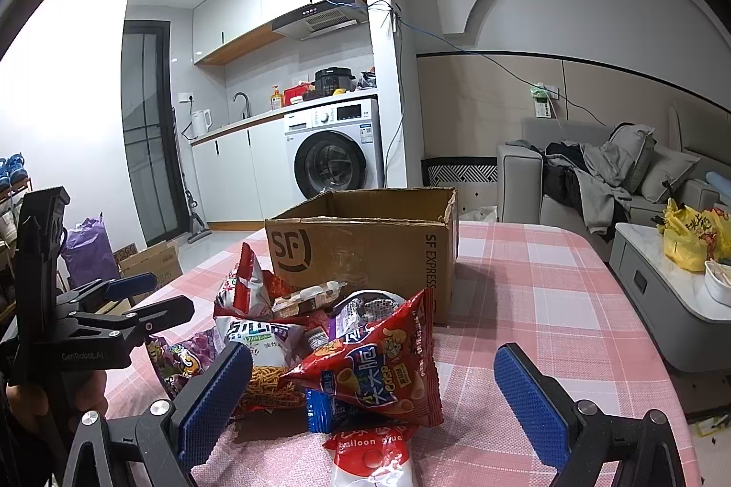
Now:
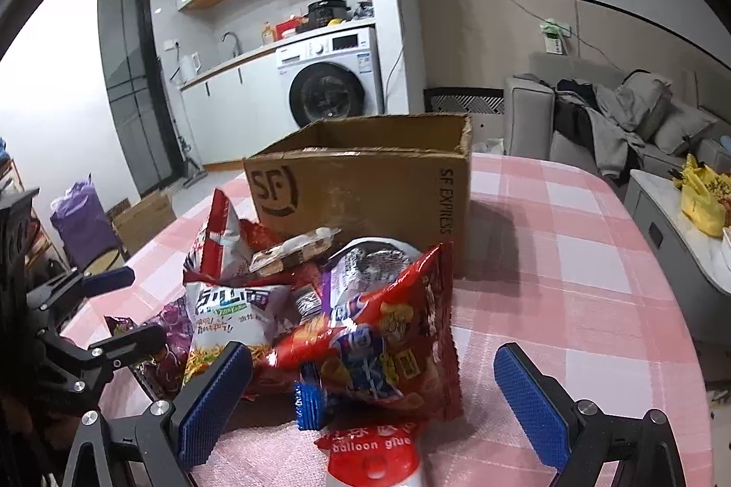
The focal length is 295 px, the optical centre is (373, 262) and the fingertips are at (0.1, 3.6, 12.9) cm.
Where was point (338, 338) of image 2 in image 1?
[351, 352]
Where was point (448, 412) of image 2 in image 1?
[432, 418]
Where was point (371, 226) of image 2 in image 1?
[370, 283]
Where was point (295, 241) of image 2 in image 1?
[309, 290]
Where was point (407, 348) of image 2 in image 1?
[401, 362]
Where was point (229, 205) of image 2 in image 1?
[254, 258]
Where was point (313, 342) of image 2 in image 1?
[332, 356]
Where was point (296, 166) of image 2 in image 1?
[311, 230]
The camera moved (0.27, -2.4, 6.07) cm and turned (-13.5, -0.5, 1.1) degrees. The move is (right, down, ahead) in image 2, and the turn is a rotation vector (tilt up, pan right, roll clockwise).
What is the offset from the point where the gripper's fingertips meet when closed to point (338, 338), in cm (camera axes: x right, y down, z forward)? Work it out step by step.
In image 1: (351, 352)
Lens distortion: small
With the camera's turn undone = (351, 352) rotated by (13.5, 0.5, -1.1) degrees = (355, 280)
Disparity in y = 280 - 338 = -58 px
Pixels from centre = 280 - 262 = 18 px
Depth = (focal length · move down - pixels from centre · move ahead) / disparity = (295 · (-2.4) - 18 · 6.07) / (-58) = (-708 - 109.26) / (-58) = -817.26 / (-58) = 14.1 cm
Right of the camera = (x - centre x) · depth / focal length = (338 - 373) · 14.1 / 295 = -1.7 cm
Down from the camera = (y - centre y) · depth / focal length = (338 - 262) · 14.1 / 295 = 3.6 cm
From the fingertips = (right, down, depth) - fingertips = (-1.7, 3.6, 14.1) - (0.1, 3.6, 12.9) = (-1.8, 0.0, 1.2) cm
If I closed now, would that point be between the fingertips? maybe
